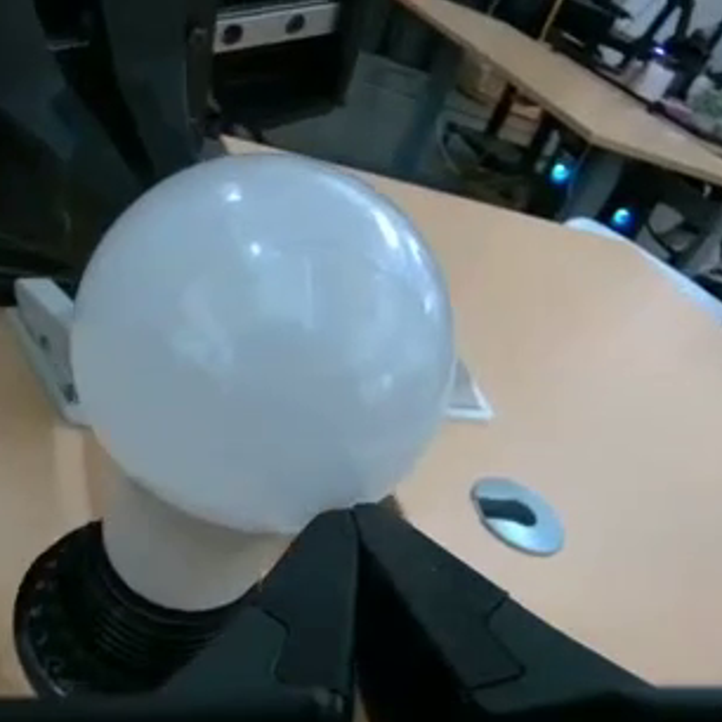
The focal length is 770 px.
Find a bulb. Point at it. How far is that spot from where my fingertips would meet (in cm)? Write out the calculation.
Where the fingertips would meet: at (371, 534), depth ≈ 10.9 cm
Bulb: at (265, 352), depth ≈ 12.5 cm
Ahead = object depth − fingertip depth = 12.5 − 10.9 = 1.6 cm
Right of the fingertips ≈ -1.6 cm
Down from the fingertips ≈ -2.7 cm
Distance = √(ahead² + right² + down²) = √(1.6² + (-1.6)² + (-2.7)²) = 3.5 cm
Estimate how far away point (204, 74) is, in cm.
18.2
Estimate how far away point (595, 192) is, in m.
2.496
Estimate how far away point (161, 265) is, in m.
0.129
